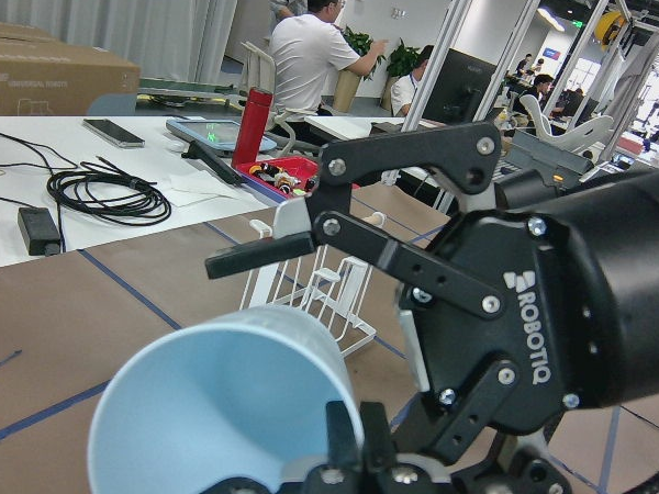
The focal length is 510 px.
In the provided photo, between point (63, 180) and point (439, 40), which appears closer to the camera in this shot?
point (63, 180)

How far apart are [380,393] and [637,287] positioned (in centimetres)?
53.4

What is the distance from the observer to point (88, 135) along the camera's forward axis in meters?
1.252

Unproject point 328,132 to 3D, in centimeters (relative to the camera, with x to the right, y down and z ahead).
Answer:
(-0.2, -48.6, 214.8)

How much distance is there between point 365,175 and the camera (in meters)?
0.163

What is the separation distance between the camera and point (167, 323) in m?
0.634

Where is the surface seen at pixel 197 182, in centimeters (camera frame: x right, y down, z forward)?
(-31.8, -15.4, 121.8)

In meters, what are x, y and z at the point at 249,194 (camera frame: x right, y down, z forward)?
(-0.198, -0.130, 1.261)

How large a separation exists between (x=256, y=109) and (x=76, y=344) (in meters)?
0.898

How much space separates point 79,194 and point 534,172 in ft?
3.150

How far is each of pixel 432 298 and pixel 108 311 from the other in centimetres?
54.3

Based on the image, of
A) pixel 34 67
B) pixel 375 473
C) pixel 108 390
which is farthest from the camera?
pixel 34 67

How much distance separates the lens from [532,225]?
16.6 centimetres

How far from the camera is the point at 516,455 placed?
182 mm

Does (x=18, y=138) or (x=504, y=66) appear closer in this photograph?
(x=18, y=138)

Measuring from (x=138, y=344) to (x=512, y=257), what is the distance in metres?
0.516

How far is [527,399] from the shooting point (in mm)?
171

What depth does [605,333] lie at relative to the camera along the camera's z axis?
5.95 inches

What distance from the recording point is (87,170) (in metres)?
1.076

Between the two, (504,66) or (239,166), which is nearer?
(239,166)

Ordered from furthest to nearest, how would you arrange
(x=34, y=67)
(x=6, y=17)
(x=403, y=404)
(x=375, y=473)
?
(x=6, y=17) > (x=34, y=67) > (x=403, y=404) > (x=375, y=473)

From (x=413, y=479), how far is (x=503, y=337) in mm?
73

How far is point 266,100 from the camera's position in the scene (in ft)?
4.310
